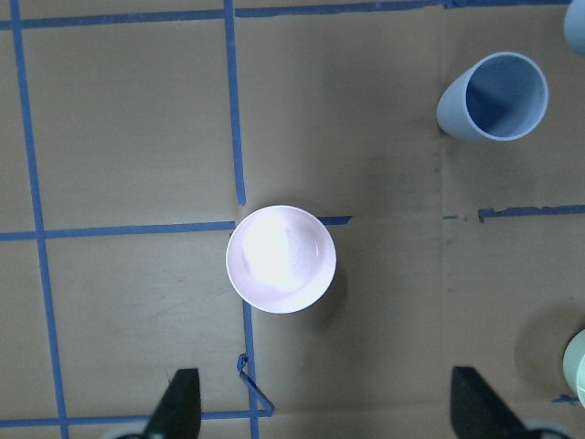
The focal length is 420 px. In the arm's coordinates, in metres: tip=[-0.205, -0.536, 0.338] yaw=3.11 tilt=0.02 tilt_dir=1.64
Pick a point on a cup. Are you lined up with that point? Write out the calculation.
Cup: pixel (496, 101)
Going straight down, the gripper lands at: (305, 236)
Offset right in the picture ≈ 0.203 m
Offset up in the picture ≈ 0.147 m
Picture right, in the arm's axes = (cos(yaw), sin(yaw)) = (cos(3.11), sin(3.11)) = (-1.000, 0.032)
Picture up, in the arm's axes = (-sin(yaw), cos(yaw)) = (-0.032, -1.000)
Move = offset right × picture right + offset up × picture up = 0.203 × (-1.000, 0.032) + 0.147 × (-0.032, -1.000) = (-0.208, -0.141) m
New position = tip + move = (-0.205, -0.536) + (-0.208, -0.141) = (-0.413, -0.677) m
Length of the move = √((-0.208)² + (-0.141)²) = 0.251 m
Lined up (within 0.02 m)? 0.251 ≥ 0.02, so no
